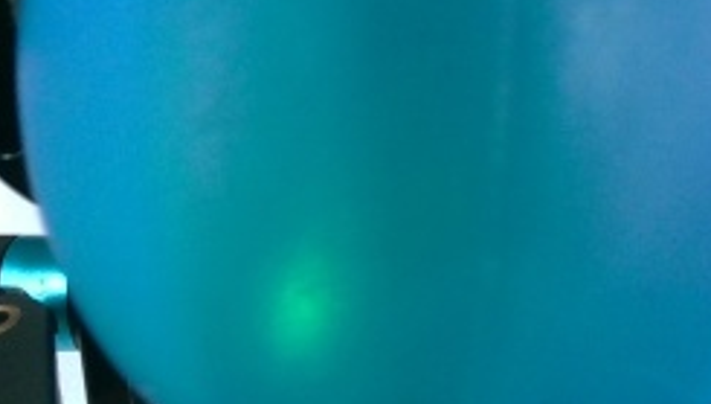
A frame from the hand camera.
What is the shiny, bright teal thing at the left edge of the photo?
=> It looks like a smooth, metallic rounded part next to a black piece, but it's not clear exactly what it is.
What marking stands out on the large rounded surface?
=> A glowing green spot
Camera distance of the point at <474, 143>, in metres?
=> 0.044 m
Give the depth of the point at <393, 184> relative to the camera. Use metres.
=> 0.044 m
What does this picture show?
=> A very close, blurry view of a smooth, rounded blue and teal surface, with some dark and shiny teal parts behind its left edge.
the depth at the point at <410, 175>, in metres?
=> 0.044 m
